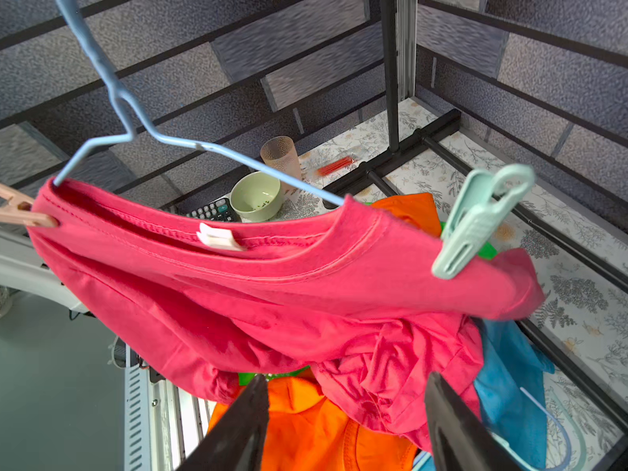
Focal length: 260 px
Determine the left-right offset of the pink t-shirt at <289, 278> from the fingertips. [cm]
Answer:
3.9 centimetres left
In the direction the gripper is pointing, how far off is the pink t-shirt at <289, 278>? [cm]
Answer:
~8.9 centimetres
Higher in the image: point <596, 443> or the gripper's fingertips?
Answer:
the gripper's fingertips
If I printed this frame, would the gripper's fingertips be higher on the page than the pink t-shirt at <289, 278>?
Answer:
no
